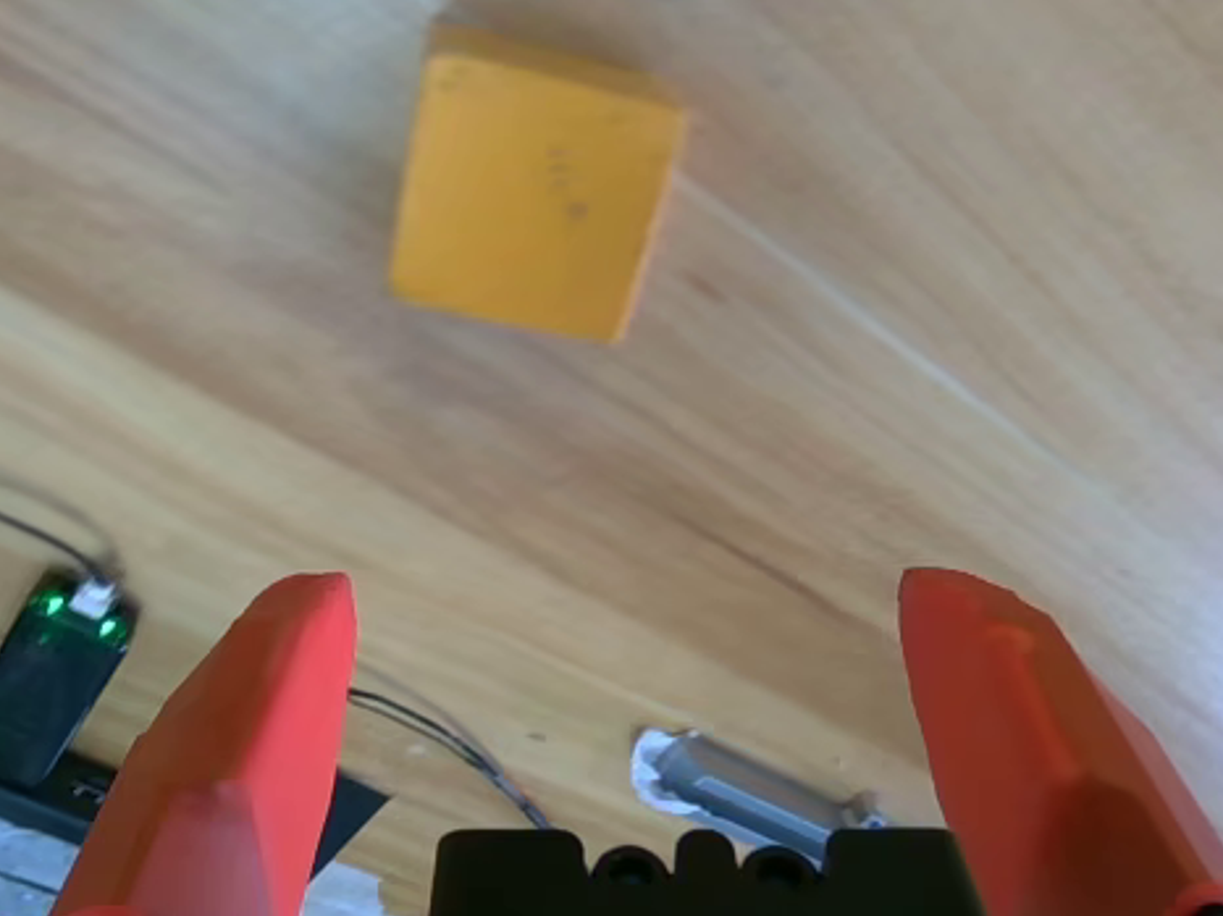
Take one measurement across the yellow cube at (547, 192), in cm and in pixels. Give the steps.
Real span ≈ 4.0 cm
Edge pixels: (409, 158), (656, 219)
Span in pixels = √((656 − 409)² + (219 − 158)²) = 254 px
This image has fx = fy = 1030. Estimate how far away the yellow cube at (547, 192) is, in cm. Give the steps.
Distance from the camera = focal length × real span / span in pixels = 1030 × 4.0 / 254 = 16.2 cm
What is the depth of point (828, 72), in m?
0.191
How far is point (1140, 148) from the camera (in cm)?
20.5
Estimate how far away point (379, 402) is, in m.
0.219
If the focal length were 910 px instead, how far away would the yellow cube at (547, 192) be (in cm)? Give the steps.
Distance from the camera = focal length × real span / span in pixels = 910 × 4.0 / 254 = 14.3 cm
